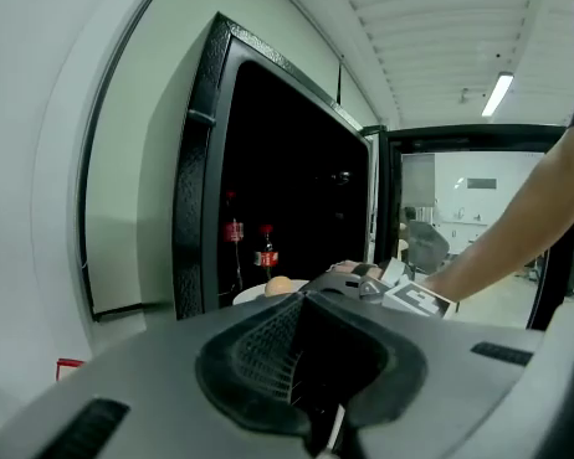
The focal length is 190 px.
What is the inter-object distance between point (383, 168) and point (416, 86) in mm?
3436

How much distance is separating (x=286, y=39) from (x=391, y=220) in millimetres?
1524

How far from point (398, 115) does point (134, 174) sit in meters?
4.542

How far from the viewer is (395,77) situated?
6.724 ft

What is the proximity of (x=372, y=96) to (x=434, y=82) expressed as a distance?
3.674 ft

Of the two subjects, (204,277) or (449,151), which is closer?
(204,277)

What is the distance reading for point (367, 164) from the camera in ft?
1.211

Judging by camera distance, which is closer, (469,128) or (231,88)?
(231,88)

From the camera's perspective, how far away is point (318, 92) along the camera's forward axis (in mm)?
218

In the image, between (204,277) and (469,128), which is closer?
(204,277)

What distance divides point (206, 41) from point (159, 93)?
0.742 metres

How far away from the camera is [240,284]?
1.510 feet

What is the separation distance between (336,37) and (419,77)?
1.701m

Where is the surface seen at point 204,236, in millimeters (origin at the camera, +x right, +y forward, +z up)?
(-62, 138, -6)

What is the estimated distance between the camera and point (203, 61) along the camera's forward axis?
4.17 inches

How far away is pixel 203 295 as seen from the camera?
0.144 meters

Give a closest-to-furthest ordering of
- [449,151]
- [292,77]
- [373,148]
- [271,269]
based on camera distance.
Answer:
[292,77]
[449,151]
[373,148]
[271,269]

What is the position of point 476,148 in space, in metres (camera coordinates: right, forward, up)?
(0.367, 0.237, 0.146)

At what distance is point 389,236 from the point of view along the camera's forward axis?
0.352 m

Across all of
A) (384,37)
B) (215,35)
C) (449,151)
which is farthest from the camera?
(384,37)

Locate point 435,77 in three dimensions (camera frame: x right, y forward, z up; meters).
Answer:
(2.268, 1.776, 2.279)

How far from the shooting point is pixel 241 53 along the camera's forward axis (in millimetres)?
127

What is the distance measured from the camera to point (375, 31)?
1.304m
